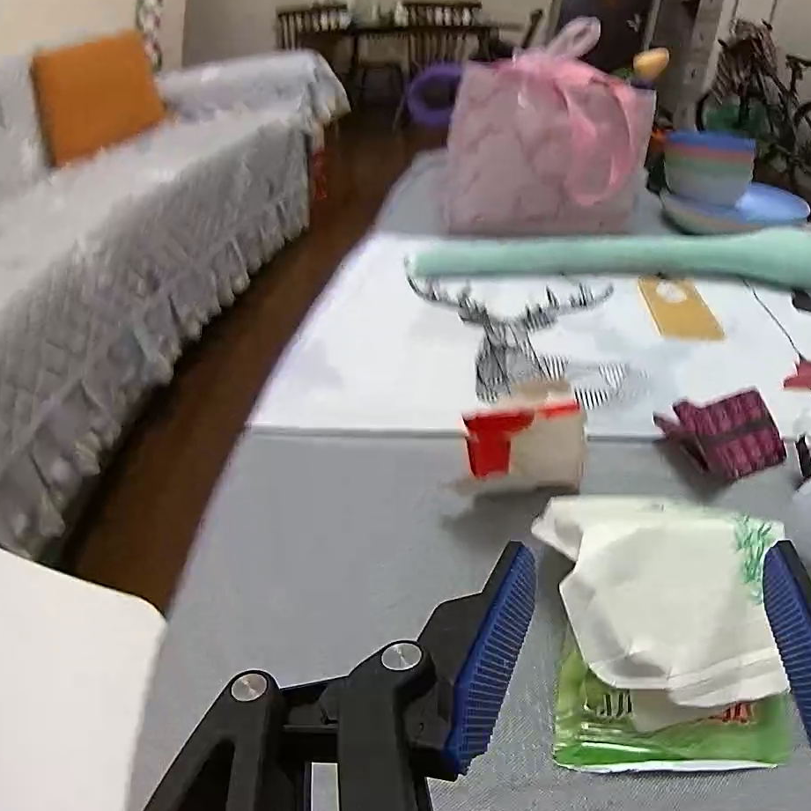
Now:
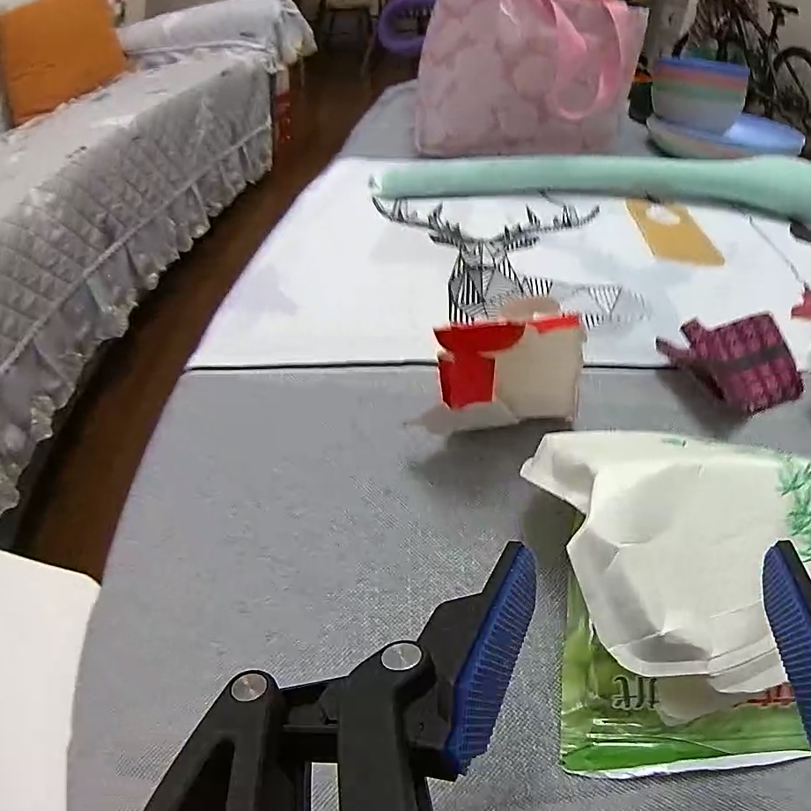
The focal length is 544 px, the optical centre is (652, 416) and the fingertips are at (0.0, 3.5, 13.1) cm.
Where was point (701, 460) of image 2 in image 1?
[668, 524]
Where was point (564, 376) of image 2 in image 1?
[569, 451]
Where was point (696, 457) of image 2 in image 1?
[665, 520]
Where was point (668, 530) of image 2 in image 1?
[640, 576]
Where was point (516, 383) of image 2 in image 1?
[529, 457]
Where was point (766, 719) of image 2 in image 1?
[724, 734]
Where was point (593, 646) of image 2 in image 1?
[584, 667]
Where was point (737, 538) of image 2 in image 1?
[693, 586]
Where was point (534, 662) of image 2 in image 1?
[533, 673]
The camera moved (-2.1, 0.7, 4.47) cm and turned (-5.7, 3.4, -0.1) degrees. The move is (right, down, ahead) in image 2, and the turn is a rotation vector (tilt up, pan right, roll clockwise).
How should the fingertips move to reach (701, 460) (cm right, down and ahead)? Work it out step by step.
Match in image 1: (668, 524)
Lens distortion: small
With the camera's turn undone = (668, 524) rotated by (5.7, -3.4, 0.1) degrees = (636, 469)
Disparity in x = 636 - 701 = -65 px
Pixels from centre = 636 - 652 = -16 px
Depth = (focal length · move right - pixels from centre · move ahead) / disparity = (544 · (-2.1) - (-16) · 4.47) / (-65) = (-1142.4 - (-71.52)) / (-65) = -1070.88 / (-65) = 16.5 cm
Right of the camera = (x - centre x) · depth / focal length = (701 - 652) · 16.5 / 544 = 1.5 cm
Down from the camera = (y - centre y) · depth / focal length = (460 - 416) · 16.5 / 544 = 1.3 cm
From the fingertips = (right, down, depth) - fingertips = (1.5, 1.3, 16.5) - (0.0, 3.5, 13.1) = (1.5, -2.2, 3.4) cm
If I closed now, would that point be between the fingertips? no
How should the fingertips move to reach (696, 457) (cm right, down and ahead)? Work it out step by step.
Match in image 1: (665, 520)
Lens distortion: small
With the camera's turn undone = (665, 520) rotated by (5.7, -3.4, 0.1) degrees = (633, 465)
Disparity in x = 633 - 696 = -63 px
Pixels from centre = 633 - 652 = -19 px
Depth = (focal length · move right - pixels from centre · move ahead) / disparity = (544 · (-2.1) - (-19) · 4.47) / (-63) = (-1142.4 - (-84.93)) / (-63) = -1057.47 / (-63) = 16.8 cm
Right of the camera = (x - centre x) · depth / focal length = (696 - 652) · 16.8 / 544 = 1.4 cm
Down from the camera = (y - centre y) · depth / focal length = (457 - 416) · 16.8 / 544 = 1.3 cm
From the fingertips = (right, down, depth) - fingertips = (1.4, 1.3, 16.8) - (0.0, 3.5, 13.1) = (1.4, -2.2, 3.7) cm
If I closed now, would that point be between the fingertips? no
